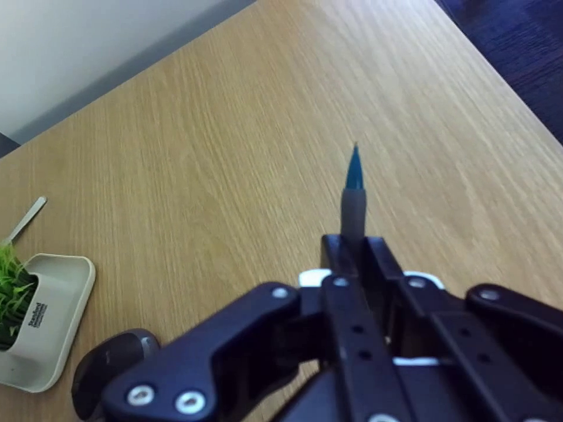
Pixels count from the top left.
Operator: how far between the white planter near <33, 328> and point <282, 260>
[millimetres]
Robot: 258 millimeters
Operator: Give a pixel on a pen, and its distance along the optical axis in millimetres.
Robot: <353, 208>, 157 millimeters
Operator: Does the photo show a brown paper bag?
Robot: no
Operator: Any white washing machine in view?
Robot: no
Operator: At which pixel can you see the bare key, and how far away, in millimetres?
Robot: bare key not found
